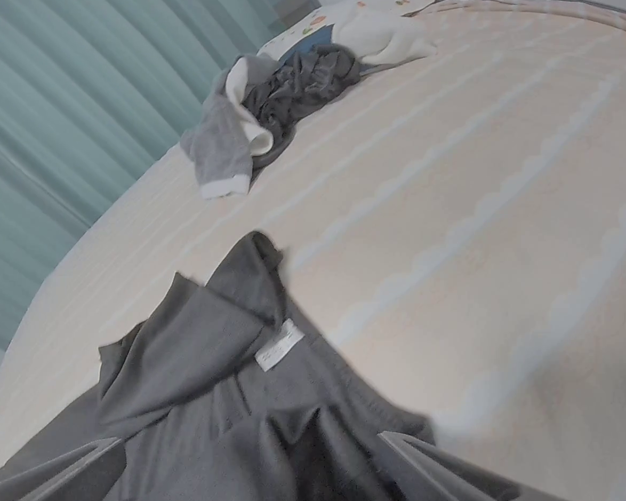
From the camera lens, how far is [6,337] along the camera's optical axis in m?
1.330

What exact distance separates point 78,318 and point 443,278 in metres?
0.564

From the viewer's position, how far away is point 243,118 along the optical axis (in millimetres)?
366

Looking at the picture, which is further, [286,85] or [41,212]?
[41,212]

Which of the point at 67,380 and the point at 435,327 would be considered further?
the point at 67,380

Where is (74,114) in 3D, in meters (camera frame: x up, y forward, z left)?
(0.796, 1.071, 1.184)

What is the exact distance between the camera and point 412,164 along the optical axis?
242 millimetres

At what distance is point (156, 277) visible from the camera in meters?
0.320

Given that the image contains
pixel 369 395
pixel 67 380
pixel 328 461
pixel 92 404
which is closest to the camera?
pixel 328 461

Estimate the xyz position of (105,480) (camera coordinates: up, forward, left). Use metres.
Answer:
(-0.071, 0.051, 0.062)

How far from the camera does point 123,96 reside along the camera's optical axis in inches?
45.97

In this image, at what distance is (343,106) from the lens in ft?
1.333

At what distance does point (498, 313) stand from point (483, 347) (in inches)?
0.77

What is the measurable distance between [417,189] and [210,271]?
0.666ft

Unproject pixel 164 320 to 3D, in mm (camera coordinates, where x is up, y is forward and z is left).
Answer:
(-62, 224, 135)

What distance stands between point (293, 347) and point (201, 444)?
8.8 centimetres

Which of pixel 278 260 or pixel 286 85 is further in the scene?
pixel 286 85

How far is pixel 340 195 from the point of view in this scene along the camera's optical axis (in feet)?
0.842

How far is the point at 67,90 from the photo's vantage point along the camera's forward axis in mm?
998

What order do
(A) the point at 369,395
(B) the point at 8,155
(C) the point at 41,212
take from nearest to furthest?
(A) the point at 369,395
(B) the point at 8,155
(C) the point at 41,212

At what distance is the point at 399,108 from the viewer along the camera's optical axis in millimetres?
325

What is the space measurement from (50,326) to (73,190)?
1.202m

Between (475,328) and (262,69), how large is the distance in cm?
45.1
